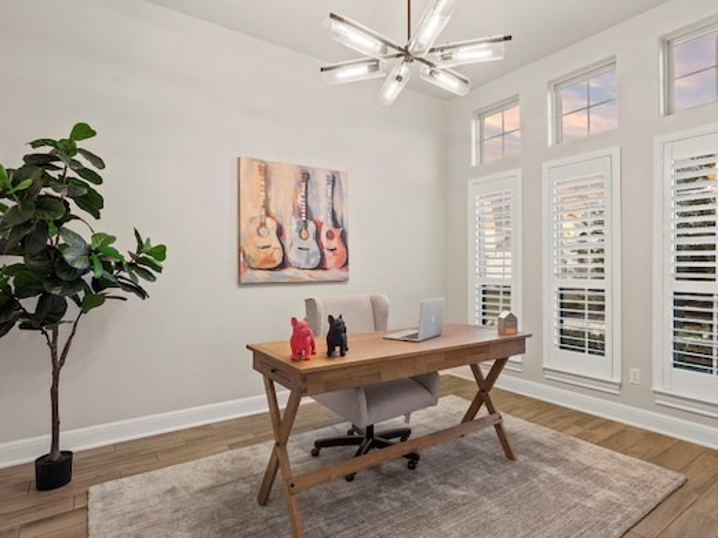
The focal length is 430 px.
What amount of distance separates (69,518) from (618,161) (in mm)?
4196

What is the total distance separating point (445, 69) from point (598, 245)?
6.64 feet

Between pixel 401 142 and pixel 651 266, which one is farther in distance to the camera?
pixel 401 142

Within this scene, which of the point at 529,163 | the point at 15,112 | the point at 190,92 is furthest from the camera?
the point at 529,163

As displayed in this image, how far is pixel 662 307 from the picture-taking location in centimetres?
308

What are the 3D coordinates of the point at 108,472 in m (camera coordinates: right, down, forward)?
(-1.48, 1.21, 2.63)

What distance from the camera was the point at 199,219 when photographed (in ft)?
11.1

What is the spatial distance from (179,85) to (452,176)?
291 centimetres

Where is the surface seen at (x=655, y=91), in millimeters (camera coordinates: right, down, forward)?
(2216, -1329, 3119)

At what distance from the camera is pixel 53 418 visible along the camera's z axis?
8.15 ft

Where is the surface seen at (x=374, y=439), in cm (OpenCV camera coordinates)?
(10, 107, 271)

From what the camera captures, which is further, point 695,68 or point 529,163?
point 529,163

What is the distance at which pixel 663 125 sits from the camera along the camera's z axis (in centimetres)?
307

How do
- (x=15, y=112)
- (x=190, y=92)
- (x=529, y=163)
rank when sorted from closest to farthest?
(x=15, y=112) < (x=190, y=92) < (x=529, y=163)

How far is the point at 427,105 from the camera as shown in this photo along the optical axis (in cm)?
478

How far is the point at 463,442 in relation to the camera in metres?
2.92

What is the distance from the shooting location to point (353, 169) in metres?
4.18

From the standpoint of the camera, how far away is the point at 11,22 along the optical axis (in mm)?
2750

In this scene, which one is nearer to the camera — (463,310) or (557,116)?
(557,116)

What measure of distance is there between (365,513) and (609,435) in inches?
78.7

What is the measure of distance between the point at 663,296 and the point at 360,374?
248 centimetres

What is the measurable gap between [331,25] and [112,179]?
195 cm

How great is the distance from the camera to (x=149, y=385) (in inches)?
126
